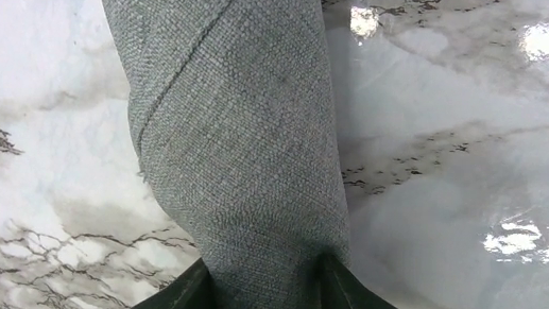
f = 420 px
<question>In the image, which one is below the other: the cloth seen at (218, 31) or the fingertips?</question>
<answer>the fingertips</answer>
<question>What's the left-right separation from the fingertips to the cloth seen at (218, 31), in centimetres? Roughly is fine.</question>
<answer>1 centimeter to the left</answer>
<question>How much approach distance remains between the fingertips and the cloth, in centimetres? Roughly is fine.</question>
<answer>2 centimeters</answer>
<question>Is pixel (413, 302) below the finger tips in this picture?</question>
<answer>yes</answer>
